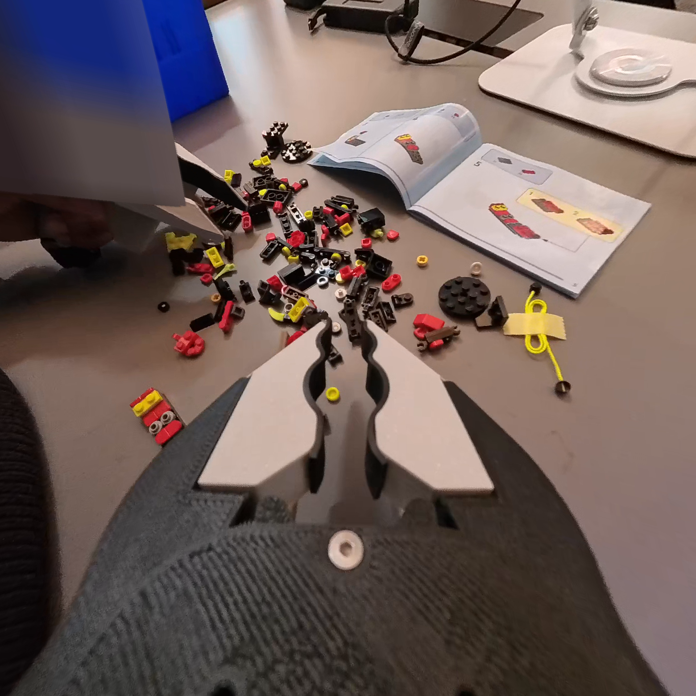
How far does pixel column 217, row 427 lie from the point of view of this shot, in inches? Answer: roughly 3in
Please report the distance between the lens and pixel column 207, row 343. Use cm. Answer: roughly 20cm
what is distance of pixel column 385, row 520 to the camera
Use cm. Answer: roughly 14cm
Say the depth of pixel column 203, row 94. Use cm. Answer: roughly 35cm
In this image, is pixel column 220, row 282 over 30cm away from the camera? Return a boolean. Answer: false
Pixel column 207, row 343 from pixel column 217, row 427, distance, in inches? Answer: roughly 6in
